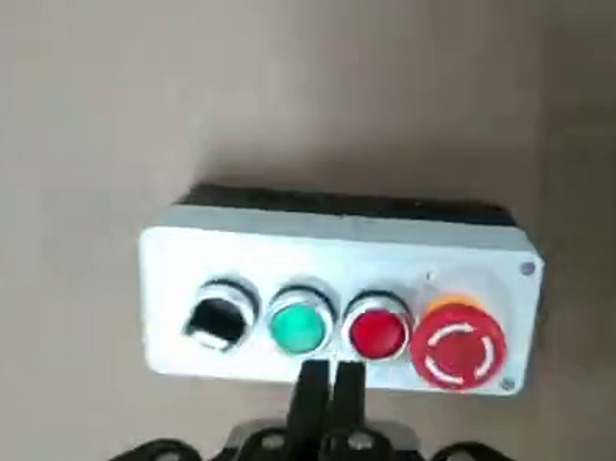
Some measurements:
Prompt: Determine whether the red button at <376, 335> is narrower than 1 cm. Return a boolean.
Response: False

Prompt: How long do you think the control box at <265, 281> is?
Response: About 17.0 cm

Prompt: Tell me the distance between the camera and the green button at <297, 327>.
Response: About 25.2 cm

